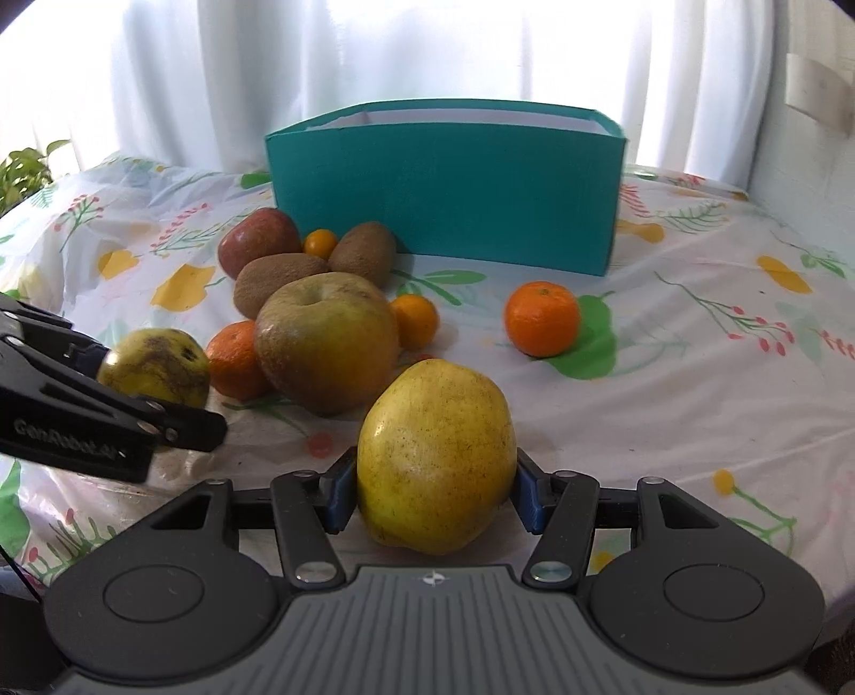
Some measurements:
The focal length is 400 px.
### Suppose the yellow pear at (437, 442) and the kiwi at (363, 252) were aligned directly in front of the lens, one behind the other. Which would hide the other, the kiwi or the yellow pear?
The yellow pear.

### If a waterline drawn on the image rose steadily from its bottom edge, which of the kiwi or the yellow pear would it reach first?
The yellow pear.

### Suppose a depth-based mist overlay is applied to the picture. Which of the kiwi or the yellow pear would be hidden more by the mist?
The kiwi.

